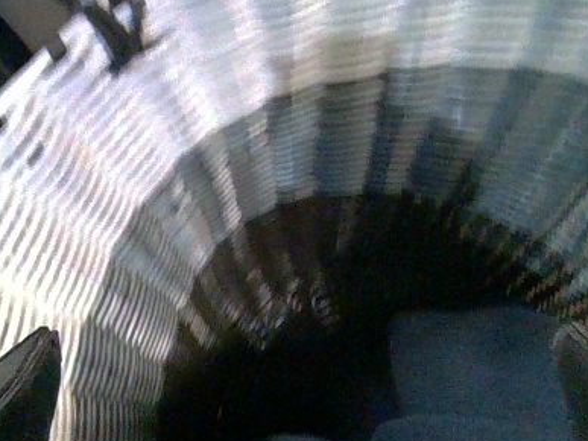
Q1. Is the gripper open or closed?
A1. It is open.

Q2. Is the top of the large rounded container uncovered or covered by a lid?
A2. The top of the container is uncovered, so its interior is visible.

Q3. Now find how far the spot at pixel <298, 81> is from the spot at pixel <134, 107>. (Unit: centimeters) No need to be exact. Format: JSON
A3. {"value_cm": 10}

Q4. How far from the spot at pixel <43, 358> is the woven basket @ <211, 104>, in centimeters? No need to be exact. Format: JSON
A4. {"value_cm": 25}

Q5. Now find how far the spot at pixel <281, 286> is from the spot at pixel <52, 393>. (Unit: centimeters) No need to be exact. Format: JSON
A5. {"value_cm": 43}

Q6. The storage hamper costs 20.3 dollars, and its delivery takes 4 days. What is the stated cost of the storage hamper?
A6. The storage hamper costs 20.3 dollars.

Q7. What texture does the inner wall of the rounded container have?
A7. The inner wall has a ridged texture made up of many narrow, curving rows.

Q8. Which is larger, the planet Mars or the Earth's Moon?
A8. Mars is larger than the Earth's Moon.

